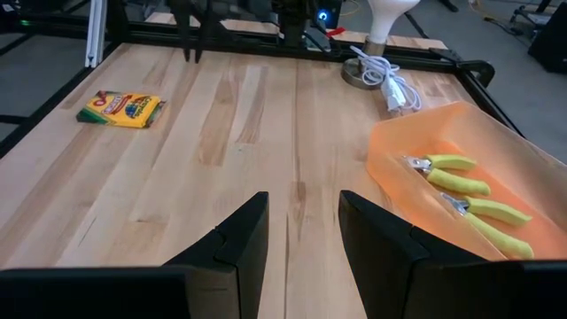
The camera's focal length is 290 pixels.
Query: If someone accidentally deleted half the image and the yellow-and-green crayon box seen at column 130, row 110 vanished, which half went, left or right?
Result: left
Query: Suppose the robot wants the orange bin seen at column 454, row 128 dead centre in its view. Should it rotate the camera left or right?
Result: right
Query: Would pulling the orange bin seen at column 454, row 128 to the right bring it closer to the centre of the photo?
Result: no
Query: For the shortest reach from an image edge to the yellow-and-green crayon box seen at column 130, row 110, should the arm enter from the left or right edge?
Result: left
